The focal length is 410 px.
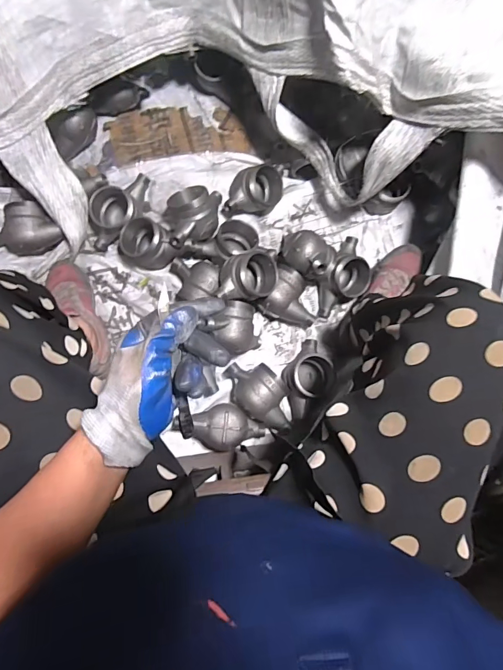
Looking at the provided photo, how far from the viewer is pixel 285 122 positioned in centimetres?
76.3

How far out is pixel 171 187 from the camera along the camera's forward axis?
817 millimetres

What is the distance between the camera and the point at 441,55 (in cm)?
57.9

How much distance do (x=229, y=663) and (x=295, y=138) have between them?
2.598ft

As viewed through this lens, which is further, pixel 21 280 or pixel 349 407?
pixel 21 280

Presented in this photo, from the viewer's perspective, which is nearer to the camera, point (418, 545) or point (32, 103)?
point (418, 545)

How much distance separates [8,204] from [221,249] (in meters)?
0.40

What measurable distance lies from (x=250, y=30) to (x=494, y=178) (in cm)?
46.9

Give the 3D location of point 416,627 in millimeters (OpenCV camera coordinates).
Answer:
(85, 152, 212)

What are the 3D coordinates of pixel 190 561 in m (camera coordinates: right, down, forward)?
(-0.034, 0.128, 0.230)

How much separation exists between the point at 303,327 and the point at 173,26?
1.913ft

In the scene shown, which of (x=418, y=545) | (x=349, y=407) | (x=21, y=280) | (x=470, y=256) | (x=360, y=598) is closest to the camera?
(x=360, y=598)

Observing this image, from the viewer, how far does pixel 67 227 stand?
746mm

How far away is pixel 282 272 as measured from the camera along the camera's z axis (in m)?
0.77

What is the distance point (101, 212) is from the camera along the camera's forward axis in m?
0.79

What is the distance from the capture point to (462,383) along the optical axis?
37.3cm

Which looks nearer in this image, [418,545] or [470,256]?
[418,545]

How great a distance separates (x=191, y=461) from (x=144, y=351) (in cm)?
44.7

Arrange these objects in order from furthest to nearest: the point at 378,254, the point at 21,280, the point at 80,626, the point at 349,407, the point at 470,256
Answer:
the point at 378,254, the point at 470,256, the point at 21,280, the point at 349,407, the point at 80,626

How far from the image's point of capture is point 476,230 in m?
0.65

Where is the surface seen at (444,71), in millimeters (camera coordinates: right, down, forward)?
(272, -372, 578)

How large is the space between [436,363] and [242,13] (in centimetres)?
64.7

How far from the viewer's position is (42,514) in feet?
0.98
